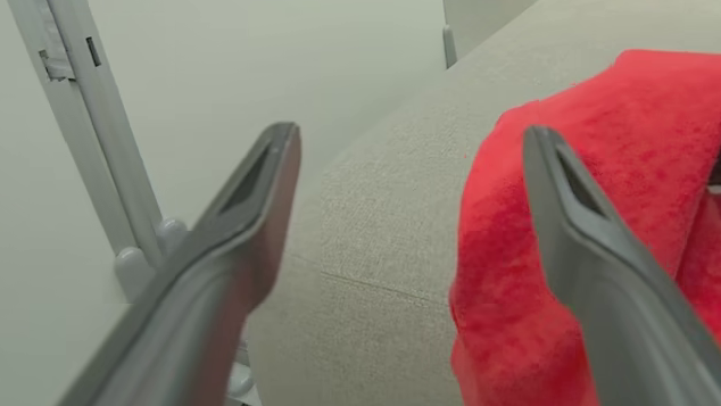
I'd like the distance from the camera to the jersey seen at [643, 131]. [cm]
16.4 centimeters
How much distance separates the camera from pixel [669, 319], in cm?
6.8 centimeters
Compare the depth of pixel [32, 383] and pixel [282, 170]; which is closer to the camera?
pixel [282, 170]
depth of pixel [325, 154]
[cm]
104.4 centimeters
